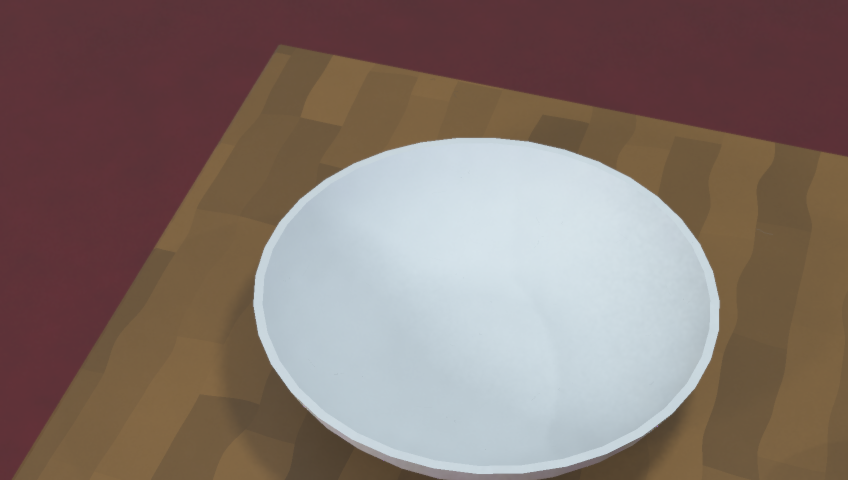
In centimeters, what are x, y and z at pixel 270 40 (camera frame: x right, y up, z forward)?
(-19.4, 25.3, 197.7)

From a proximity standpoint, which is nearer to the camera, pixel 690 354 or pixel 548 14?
pixel 690 354

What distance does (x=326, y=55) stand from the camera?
2.209 ft

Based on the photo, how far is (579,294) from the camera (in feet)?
1.85

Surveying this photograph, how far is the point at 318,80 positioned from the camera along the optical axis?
66.1 centimetres

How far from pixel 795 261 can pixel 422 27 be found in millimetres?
1449

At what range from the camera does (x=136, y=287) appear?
22.52 inches

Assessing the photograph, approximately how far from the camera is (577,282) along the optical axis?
565 mm

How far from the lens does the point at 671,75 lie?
1.94 m

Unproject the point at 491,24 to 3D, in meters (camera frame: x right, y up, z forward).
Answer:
(0.087, 0.277, 2.008)

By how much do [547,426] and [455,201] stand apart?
0.10 m

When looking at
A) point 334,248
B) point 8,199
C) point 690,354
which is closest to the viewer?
point 690,354

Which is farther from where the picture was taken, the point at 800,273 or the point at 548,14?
the point at 548,14

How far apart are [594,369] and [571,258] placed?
48 mm

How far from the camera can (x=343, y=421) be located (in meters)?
0.50

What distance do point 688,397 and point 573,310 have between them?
53 mm

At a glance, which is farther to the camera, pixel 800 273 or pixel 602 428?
pixel 800 273

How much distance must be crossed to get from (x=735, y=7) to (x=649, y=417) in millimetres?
1622

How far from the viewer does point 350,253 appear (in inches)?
22.10

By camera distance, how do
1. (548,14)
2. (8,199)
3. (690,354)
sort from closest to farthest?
1. (690,354)
2. (8,199)
3. (548,14)

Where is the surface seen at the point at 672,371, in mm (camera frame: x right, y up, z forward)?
(82, -43, 516)

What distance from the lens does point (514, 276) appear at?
0.57m

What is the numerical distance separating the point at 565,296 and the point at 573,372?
36 millimetres
